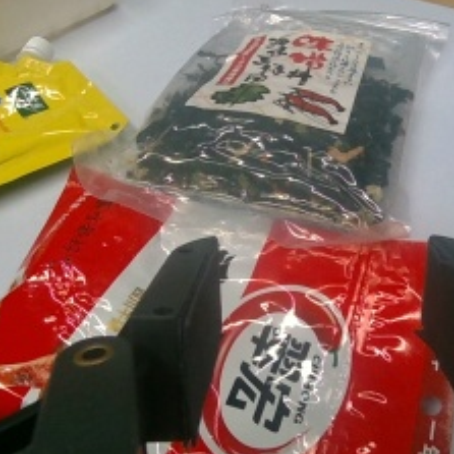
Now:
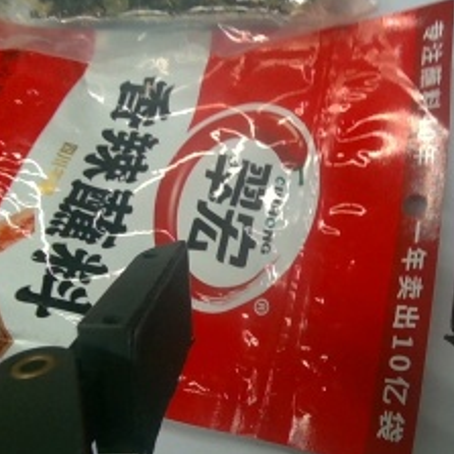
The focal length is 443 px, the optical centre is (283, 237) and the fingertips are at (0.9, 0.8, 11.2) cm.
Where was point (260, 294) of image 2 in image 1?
out of view
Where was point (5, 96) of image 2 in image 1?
[94, 237]
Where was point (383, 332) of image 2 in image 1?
out of view
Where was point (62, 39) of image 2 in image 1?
[150, 201]
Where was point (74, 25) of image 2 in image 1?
[161, 191]
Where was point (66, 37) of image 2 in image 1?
[153, 200]
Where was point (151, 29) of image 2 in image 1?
[225, 208]
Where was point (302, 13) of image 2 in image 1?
[349, 224]
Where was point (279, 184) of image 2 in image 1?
[316, 362]
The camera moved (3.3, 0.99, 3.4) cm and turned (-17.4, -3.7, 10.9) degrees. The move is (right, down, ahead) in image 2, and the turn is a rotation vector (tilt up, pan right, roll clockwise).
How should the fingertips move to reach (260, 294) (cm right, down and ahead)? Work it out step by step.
In image 1: out of view, so can't triangulate
Depth ≈ 15.3 cm
Right of the camera = (x - centre x) × depth / focal length = (260 - 283) × 15.3 / 443 = -0.8 cm
Down from the camera = (y - centre y) × depth / focal length = (294 - 237) × 15.3 / 443 = 2.0 cm
Offset = (right, down, depth) - fingertips = (-0.8, 2.0, 15.3) - (0.9, 0.8, 11.2) = (-1.7, 1.2, 4.1) cm
Would the fingertips close on that exact spot? no
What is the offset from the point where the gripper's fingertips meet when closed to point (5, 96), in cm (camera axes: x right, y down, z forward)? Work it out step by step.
In image 1: (94, 237)
Lens distortion: small
Without the rotation = (94, 237) rotated by (17.4, 3.7, -10.9) degrees = (112, 135)
Shift in x = 112 - 5 = 107 px
Pixels from centre = 112 - 283 = -171 px
Depth = (focal length × move right - pixels from centre × move ahead) / shift = (443 × 3.3 - (-171) × 3.4) / 107 = (1461.9 - (-581.4)) / 107 = 2043.3 / 107 = 19.1 cm
Right of the camera ≈ -12.1 cm
Down from the camera ≈ -6.2 cm
Offset = (right, down, depth) - fingertips = (-12.1, -6.2, 19.1) - (0.9, 0.8, 11.2) = (-13.0, -7.0, 7.9) cm
Would the fingertips close on that exact spot? no
